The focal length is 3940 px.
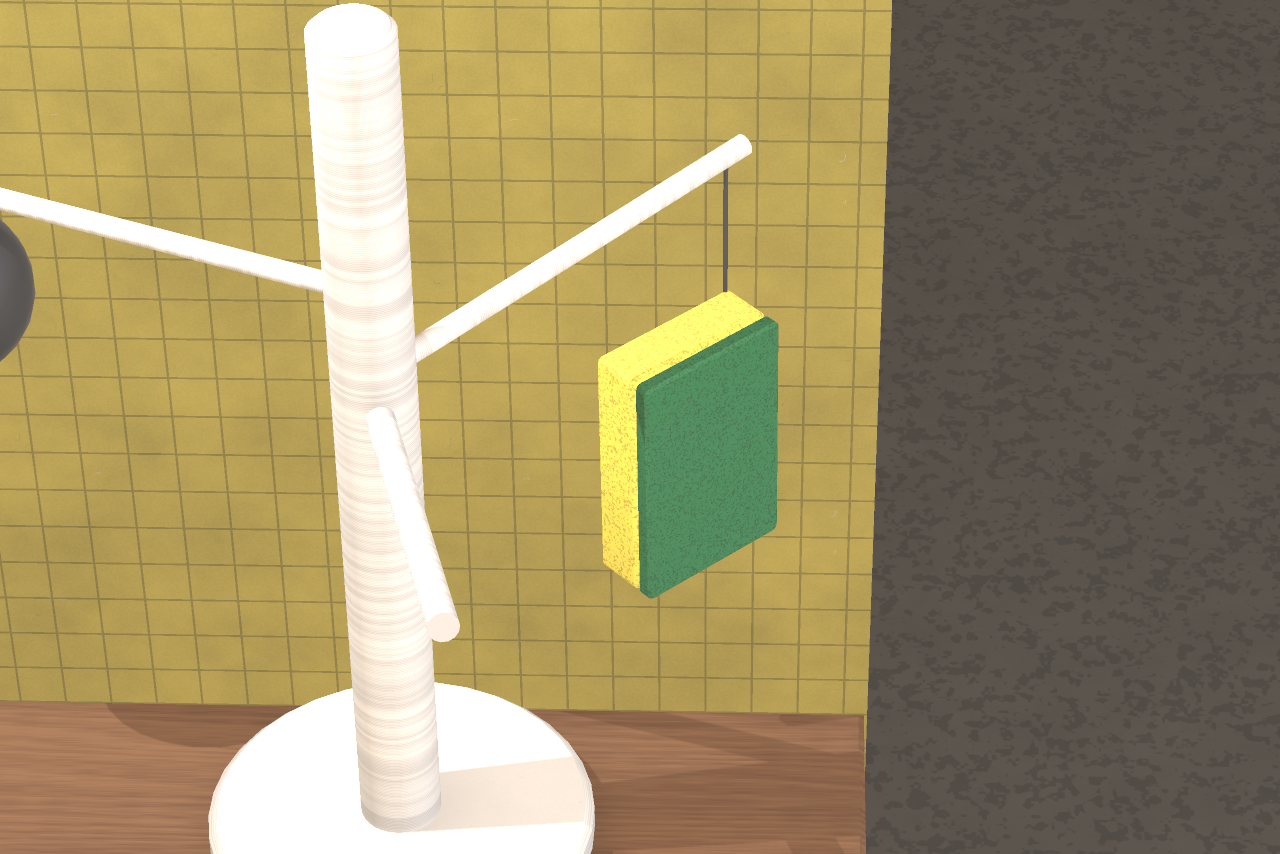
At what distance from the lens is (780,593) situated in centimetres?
165.5

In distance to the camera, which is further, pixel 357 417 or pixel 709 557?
pixel 709 557

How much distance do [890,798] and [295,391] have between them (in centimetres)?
100.9

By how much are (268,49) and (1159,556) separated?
1336mm

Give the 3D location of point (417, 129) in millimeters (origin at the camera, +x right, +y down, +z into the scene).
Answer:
(-86, -114, 1516)

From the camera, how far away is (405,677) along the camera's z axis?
1.25 metres

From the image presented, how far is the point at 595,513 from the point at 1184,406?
4.204ft

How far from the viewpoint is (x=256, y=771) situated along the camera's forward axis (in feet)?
4.30

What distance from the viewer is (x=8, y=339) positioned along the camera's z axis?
1216 mm

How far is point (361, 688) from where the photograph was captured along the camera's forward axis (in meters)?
1.25

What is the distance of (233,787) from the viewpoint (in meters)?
1.30

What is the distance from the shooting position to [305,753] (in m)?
1.32

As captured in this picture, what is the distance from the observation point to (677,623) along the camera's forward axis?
5.470ft

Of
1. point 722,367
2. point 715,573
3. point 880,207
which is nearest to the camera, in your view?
point 722,367

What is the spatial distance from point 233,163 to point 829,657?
345 mm

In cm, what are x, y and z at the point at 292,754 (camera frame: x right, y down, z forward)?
(-11.6, 10.9, 131.6)

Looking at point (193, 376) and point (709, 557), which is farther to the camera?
point (193, 376)
